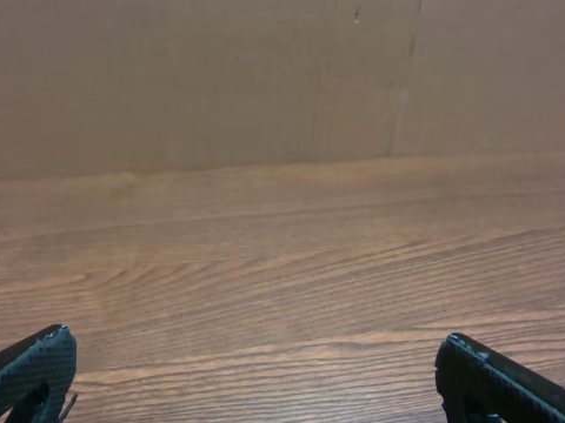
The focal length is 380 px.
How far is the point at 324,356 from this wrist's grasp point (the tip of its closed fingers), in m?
0.227

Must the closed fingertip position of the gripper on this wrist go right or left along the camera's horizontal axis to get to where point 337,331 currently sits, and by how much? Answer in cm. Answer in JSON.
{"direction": "right", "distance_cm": 5.3}

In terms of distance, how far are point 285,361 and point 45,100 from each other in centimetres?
47.1

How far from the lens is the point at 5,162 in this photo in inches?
20.86

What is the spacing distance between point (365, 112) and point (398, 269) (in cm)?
31.5

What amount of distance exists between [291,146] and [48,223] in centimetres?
36.9

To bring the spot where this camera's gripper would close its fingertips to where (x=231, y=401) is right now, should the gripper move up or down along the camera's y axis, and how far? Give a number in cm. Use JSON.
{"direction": "down", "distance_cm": 9.9}

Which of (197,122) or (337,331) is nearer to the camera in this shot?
(337,331)

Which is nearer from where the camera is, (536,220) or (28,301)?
(28,301)

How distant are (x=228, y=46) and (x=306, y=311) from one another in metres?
0.380

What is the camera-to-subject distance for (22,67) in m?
0.475

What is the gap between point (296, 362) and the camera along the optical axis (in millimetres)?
296

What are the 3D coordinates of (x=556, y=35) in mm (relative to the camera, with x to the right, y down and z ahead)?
(439, -283, 639)

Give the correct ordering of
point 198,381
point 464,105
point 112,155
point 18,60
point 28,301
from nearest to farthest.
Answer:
point 198,381 < point 28,301 < point 18,60 < point 112,155 < point 464,105

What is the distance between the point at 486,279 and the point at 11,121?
0.623m

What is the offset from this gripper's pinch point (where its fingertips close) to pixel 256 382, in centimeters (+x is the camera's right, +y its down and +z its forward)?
(-1.3, 9.1, 18.3)

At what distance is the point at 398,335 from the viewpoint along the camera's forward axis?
1.071ft

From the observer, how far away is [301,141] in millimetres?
627

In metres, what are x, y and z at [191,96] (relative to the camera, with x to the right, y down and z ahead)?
(-0.133, -0.167, 0.548)

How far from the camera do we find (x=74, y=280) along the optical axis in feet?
1.194

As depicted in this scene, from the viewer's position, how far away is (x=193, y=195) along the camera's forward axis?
0.529 metres

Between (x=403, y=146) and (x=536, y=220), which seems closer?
(x=536, y=220)

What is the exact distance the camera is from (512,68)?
0.652 metres

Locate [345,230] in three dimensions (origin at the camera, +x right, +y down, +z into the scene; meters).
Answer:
(0.075, 0.023, 0.467)

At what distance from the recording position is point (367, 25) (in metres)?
0.560

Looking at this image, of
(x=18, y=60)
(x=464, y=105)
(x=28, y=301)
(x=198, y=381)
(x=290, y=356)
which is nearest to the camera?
(x=198, y=381)

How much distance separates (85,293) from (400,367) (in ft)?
0.932
